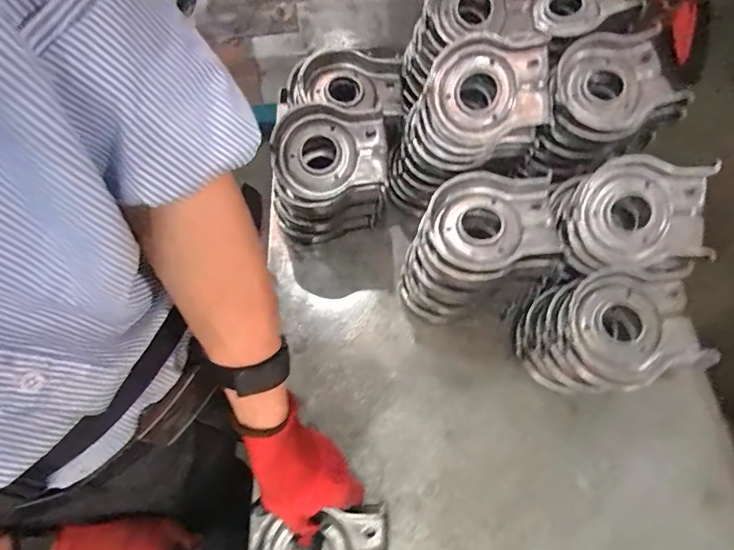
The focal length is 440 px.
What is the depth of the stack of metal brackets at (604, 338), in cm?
45.8
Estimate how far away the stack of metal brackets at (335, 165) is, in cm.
52.6
